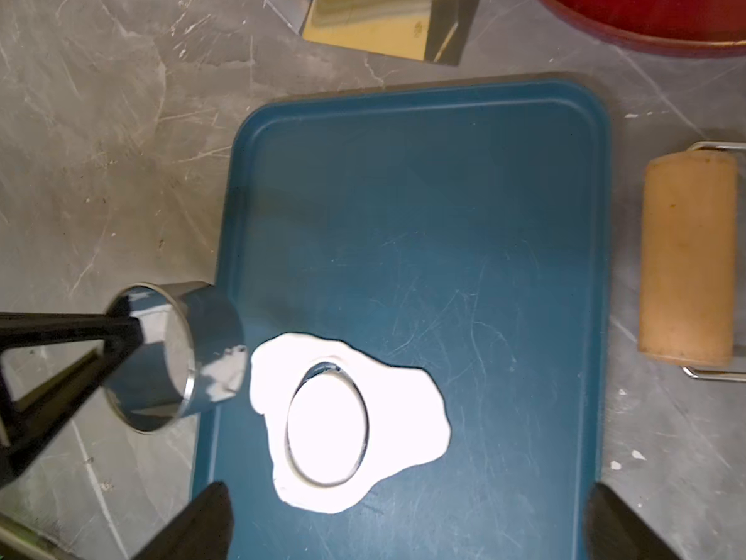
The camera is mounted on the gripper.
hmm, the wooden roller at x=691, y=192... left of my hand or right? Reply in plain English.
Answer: Measured against the claw, the wooden roller at x=691, y=192 lies right.
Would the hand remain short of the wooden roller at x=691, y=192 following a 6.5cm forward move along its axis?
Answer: yes
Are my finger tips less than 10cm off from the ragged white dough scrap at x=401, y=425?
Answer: no
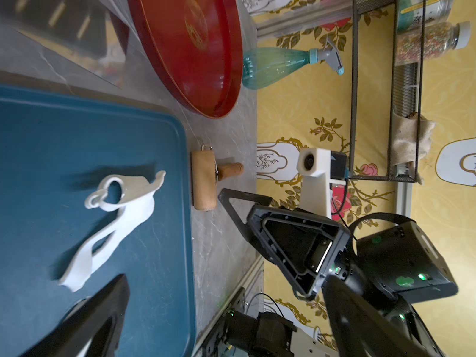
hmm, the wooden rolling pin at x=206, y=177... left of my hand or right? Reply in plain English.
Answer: Measured against the claw, the wooden rolling pin at x=206, y=177 lies left.
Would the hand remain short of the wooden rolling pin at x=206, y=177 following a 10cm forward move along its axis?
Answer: yes
